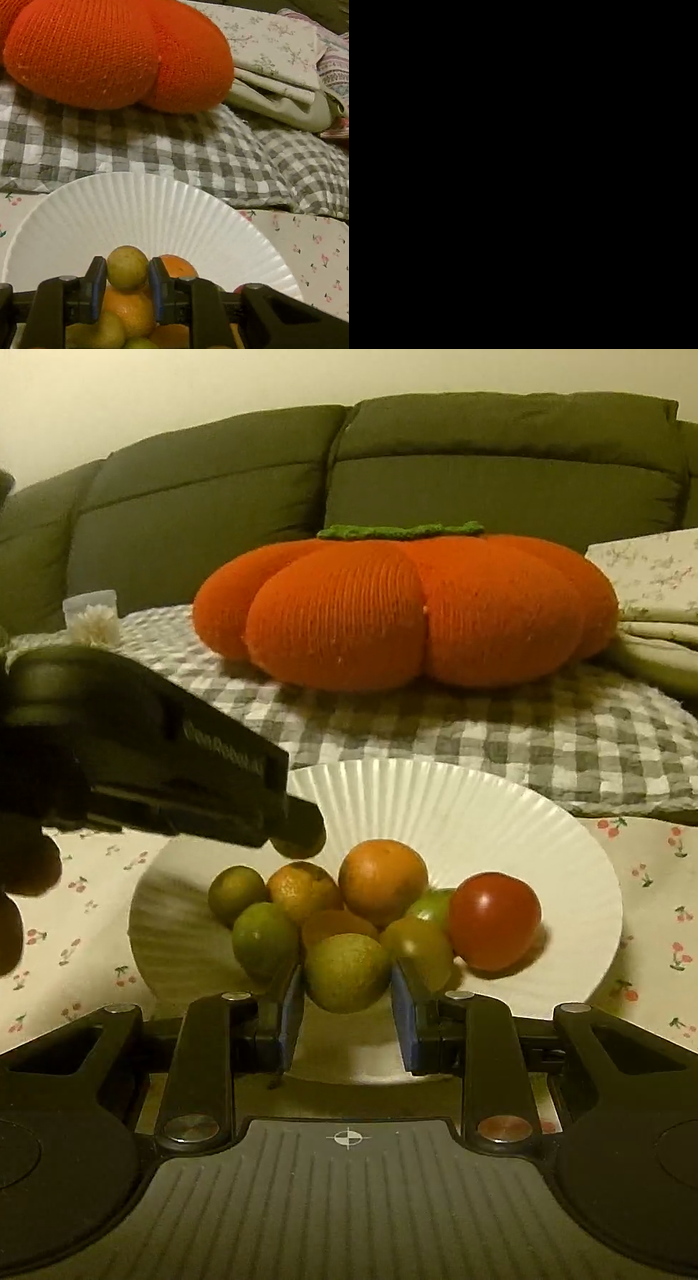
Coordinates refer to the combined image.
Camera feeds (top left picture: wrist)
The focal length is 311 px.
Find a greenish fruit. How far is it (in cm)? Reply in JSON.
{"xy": [127, 268], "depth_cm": 15.1}
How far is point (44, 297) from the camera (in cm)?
8.8
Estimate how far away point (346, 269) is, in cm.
31.1
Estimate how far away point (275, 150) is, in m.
0.462
